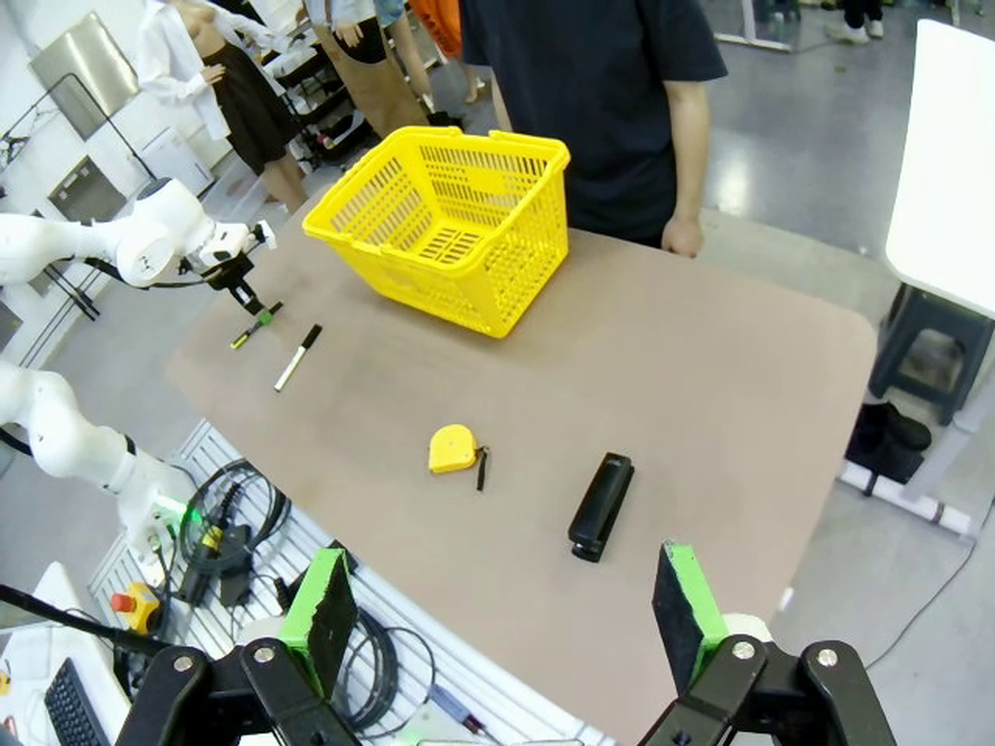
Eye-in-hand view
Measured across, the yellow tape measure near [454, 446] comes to 6.1 centimeters.
